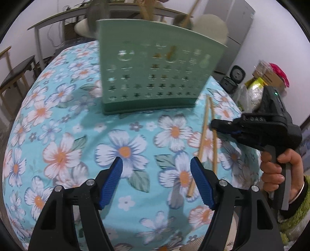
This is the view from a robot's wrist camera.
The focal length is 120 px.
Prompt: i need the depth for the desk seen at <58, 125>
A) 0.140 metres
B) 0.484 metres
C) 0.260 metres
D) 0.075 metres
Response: A

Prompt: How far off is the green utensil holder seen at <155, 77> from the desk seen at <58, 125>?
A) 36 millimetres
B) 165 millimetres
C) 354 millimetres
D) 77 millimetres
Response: B

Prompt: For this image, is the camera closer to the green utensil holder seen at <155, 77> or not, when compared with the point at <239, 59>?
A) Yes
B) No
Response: A

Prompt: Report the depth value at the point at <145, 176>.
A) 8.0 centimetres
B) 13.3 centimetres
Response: B

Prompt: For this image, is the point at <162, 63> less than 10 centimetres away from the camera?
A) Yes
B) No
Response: B

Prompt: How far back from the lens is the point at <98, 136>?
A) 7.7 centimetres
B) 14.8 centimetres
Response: B

